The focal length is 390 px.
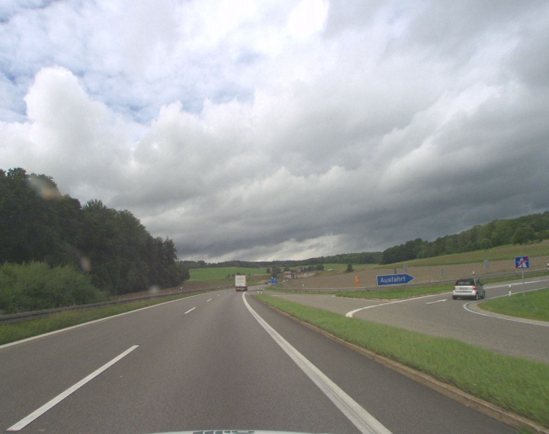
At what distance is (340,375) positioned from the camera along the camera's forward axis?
6.25 meters

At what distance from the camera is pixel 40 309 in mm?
15039

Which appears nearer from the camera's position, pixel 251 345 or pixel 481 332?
pixel 251 345

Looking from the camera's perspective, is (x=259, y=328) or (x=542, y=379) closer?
(x=542, y=379)

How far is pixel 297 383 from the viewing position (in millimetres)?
5780

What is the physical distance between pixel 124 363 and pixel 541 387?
21.4 feet

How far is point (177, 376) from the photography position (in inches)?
236

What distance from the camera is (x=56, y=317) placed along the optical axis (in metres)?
13.7

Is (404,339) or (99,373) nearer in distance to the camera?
(99,373)

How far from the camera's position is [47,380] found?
5.60 m

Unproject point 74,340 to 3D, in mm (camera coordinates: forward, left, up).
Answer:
(10224, 5888, -3503)

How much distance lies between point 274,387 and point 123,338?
7148 millimetres

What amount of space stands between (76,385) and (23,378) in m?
1.17

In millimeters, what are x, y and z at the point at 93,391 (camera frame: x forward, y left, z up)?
(5012, 2661, -2482)

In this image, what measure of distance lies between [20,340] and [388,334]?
10420mm

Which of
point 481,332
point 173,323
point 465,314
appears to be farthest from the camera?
point 465,314

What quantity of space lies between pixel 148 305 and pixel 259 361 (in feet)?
79.5

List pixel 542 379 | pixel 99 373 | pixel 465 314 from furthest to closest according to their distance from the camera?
pixel 465 314, pixel 99 373, pixel 542 379

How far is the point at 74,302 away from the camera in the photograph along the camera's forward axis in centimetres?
1735

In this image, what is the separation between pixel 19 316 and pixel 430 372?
12.5 meters

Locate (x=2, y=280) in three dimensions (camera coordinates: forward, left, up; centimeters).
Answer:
(1489, 1169, -258)

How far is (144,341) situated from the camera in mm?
10067

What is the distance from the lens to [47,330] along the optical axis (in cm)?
1236
